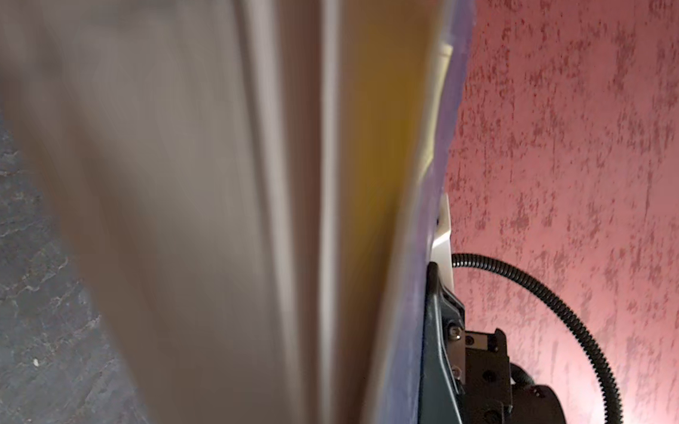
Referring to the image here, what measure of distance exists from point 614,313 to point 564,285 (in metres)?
0.079

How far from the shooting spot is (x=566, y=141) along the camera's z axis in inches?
22.95

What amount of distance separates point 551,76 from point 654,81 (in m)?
0.123

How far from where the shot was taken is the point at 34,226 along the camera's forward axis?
29.6cm

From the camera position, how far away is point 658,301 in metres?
0.595

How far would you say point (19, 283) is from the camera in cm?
27.6

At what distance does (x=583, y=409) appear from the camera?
2.021ft

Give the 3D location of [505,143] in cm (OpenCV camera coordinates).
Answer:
(22.3, -8.3, 58.8)

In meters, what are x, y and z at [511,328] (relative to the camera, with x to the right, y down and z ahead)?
(0.255, 0.165, 0.610)

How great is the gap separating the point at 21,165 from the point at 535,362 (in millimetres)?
670

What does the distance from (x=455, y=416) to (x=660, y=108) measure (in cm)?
56.4

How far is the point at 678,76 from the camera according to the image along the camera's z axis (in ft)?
1.864

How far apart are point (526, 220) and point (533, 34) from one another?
0.224 metres

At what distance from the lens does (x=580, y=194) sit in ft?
1.929

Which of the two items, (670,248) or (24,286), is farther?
(670,248)

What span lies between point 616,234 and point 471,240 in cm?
19.0

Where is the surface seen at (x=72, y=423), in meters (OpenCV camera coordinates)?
(-0.231, 0.170, 0.311)

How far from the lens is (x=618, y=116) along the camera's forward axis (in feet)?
1.891

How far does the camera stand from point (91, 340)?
343 millimetres

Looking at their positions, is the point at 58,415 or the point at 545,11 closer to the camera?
the point at 58,415

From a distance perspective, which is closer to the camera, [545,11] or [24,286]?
[24,286]
